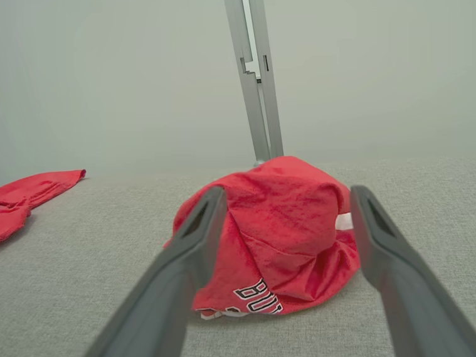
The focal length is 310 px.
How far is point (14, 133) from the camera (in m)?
0.904
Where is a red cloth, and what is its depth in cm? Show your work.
Location: (286, 264)
Edge pixels: (250, 170), (287, 312)
Size in the image = √((287 - 250)² + (312 - 170)²) = 147 px
Actual size ≈ 11.2 cm
Depth = focal length · actual size / size in the image = 310 · 11.2 / 147 = 23.6 cm
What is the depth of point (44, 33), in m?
0.752
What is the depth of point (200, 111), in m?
0.786
